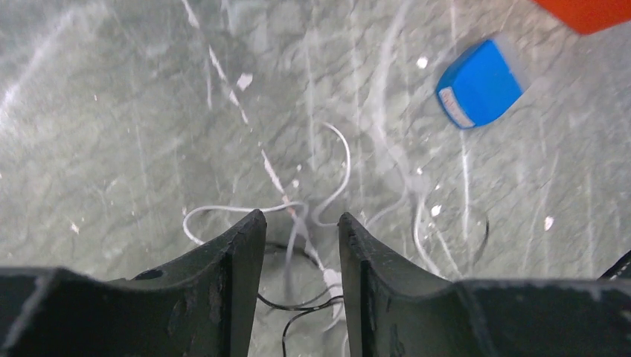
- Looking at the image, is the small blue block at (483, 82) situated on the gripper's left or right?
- right
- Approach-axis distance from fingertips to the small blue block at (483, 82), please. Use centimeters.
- 8.8 centimeters
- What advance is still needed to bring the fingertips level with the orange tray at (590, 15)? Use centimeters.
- 15.7 centimeters
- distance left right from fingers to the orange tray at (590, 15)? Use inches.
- right by 8.0 inches
